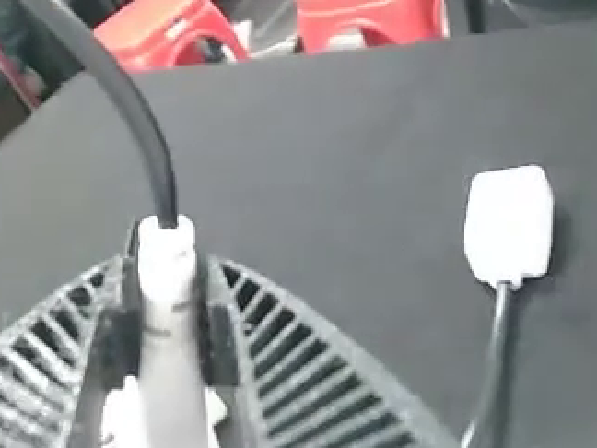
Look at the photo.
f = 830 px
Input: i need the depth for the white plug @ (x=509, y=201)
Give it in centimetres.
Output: 34.6 centimetres
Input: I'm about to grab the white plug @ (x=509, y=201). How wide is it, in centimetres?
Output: 3.3 centimetres
